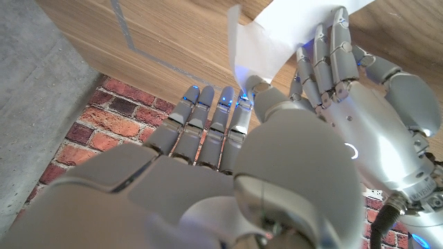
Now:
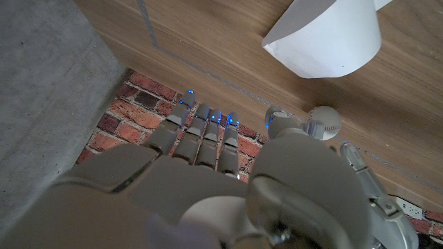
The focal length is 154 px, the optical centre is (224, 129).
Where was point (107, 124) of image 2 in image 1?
[78, 134]
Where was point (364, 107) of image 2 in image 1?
hidden
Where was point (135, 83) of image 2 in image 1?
[109, 89]
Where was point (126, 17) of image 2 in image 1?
[97, 17]
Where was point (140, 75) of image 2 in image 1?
[114, 80]
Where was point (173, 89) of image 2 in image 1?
[152, 94]
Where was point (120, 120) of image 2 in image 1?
[93, 129]
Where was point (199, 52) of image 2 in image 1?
[179, 53]
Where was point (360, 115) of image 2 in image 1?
hidden
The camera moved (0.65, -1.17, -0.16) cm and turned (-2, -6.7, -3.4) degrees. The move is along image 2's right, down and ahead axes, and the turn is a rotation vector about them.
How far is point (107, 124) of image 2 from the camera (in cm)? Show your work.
Match in image 1: (78, 134)
Lens distortion: small
Corrected for the turn = (78, 134) rotated by (2, 6.7, 3.4) degrees = (109, 121)
Parallax in y = 121 - 124 = -3 px, too small to triangulate
Depth ≈ 58.9 cm
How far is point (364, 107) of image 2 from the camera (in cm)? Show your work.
Match in image 1: hidden, so can't triangulate
Depth ≈ 30.7 cm
